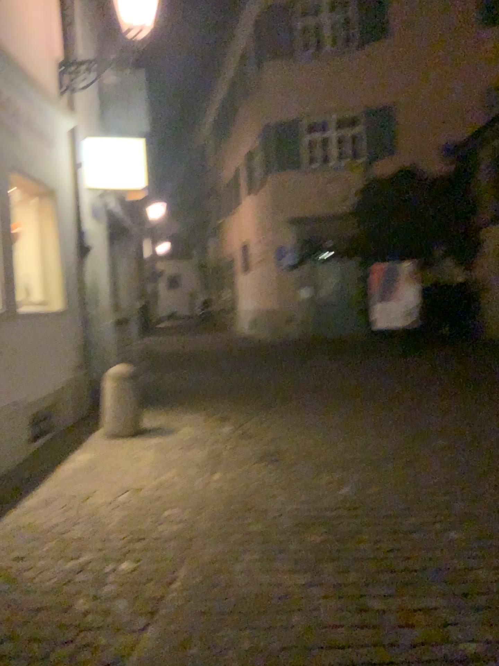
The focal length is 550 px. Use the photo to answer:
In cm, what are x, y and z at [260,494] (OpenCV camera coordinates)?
(8, 120, 396)

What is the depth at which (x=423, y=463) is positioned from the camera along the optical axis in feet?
15.2

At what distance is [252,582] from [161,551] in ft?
1.99

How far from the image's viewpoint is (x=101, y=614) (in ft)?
8.20

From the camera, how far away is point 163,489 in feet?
13.4

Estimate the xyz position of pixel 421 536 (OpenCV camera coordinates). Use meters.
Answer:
(1.02, 1.24, 3.27)

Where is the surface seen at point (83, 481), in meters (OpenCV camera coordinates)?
(-1.28, 1.21, 4.30)

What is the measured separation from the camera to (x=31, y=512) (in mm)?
3689

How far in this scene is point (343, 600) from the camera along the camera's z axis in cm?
259

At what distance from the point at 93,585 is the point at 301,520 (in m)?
1.33

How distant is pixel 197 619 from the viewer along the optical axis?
2.45 m

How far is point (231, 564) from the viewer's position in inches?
116

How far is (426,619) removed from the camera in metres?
2.44

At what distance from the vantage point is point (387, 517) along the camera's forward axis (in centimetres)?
353
